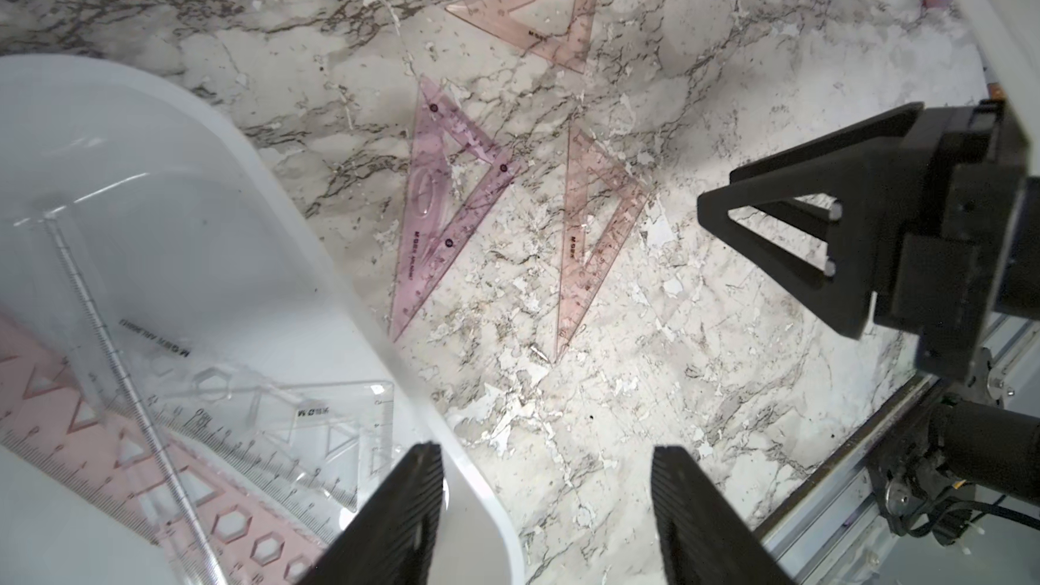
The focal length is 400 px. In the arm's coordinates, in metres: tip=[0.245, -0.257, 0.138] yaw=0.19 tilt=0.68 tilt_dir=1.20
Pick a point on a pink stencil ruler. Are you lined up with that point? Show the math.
Pink stencil ruler: at (99, 430)
Where the gripper would land if lowered vertically: (451, 362)
Error right in the image ≈ -0.138 m
Error up in the image ≈ -0.014 m
Image right, in the arm's axes = (cos(yaw), sin(yaw)) = (cos(0.19), sin(0.19)) = (0.982, 0.189)
Image up, in the arm's axes = (-sin(yaw), cos(yaw)) = (-0.189, 0.982)
Move = error right × image right + error up × image up = -0.138 × (0.982, 0.189) + (-0.014) × (-0.189, 0.982) = (-0.133, -0.040) m
New position = tip + move = (0.245, -0.257) + (-0.133, -0.040) = (0.112, -0.297) m
Length of the move = √((-0.133)² + (-0.040)²) = 0.139 m
Lined up (within 0.02 m)? 0.139 ≥ 0.02, so no
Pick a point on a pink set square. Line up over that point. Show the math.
Pink set square: at (539, 10)
Where the gripper would land if lowered vertically: (451, 362)
Error right in the image ≈ 0.047 m
Error up in the image ≈ 0.192 m
Image right, in the arm's axes = (cos(yaw), sin(yaw)) = (cos(0.19), sin(0.19)) = (0.982, 0.189)
Image up, in the arm's axes = (-sin(yaw), cos(yaw)) = (-0.189, 0.982)
Move = error right × image right + error up × image up = 0.047 × (0.982, 0.189) + 0.192 × (-0.189, 0.982) = (0.010, 0.197) m
New position = tip + move = (0.245, -0.257) + (0.010, 0.197) = (0.255, -0.060) m
Length of the move = √(0.010² + 0.197²) = 0.197 m
Already lined up (within 0.02 m)? 0.197 ≥ 0.02, so no
